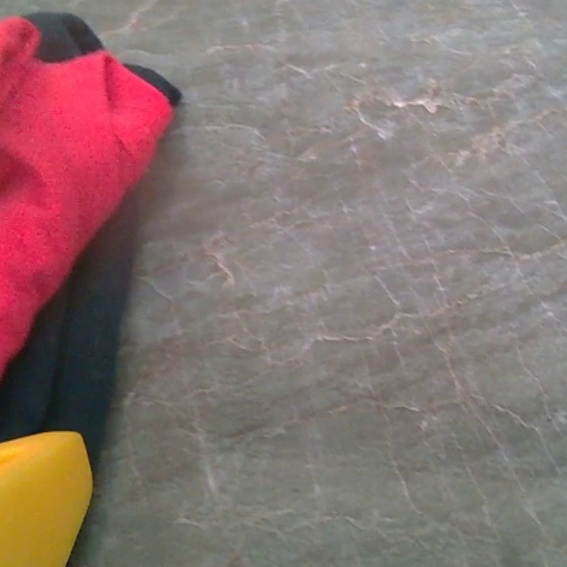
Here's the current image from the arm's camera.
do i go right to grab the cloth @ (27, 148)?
no
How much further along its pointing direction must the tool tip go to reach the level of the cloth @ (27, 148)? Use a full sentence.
Along the gripper's pointing direction, the cloth @ (27, 148) lies ahead of the fingertips by 7.3cm.
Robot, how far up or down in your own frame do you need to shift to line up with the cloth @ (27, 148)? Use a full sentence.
In the gripper's frame, the cloth @ (27, 148) sits relative to its pointing line, up or down, at 3.0cm up.
